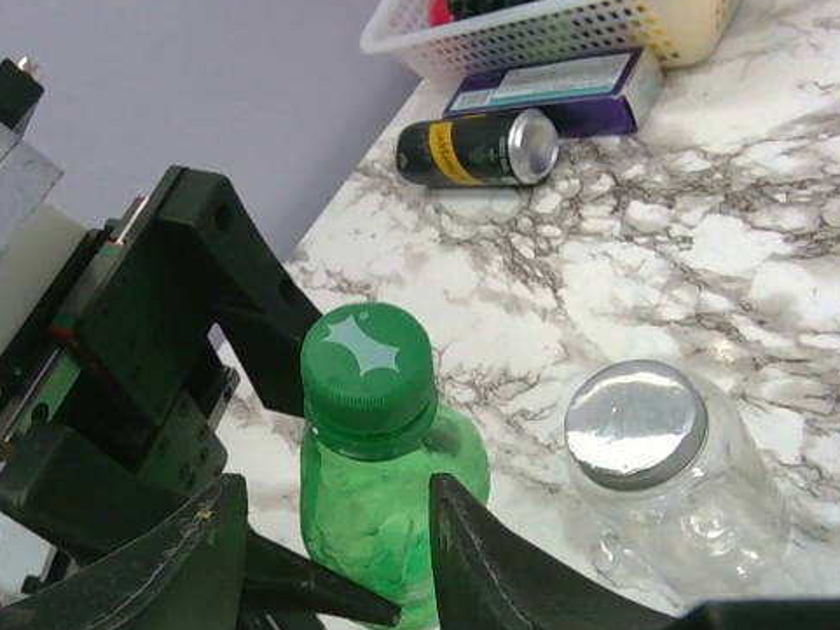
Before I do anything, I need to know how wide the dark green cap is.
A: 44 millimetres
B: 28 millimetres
B
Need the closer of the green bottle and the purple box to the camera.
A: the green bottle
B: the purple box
A
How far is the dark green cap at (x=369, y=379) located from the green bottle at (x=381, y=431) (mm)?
13 millimetres
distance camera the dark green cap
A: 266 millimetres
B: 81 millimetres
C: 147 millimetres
C
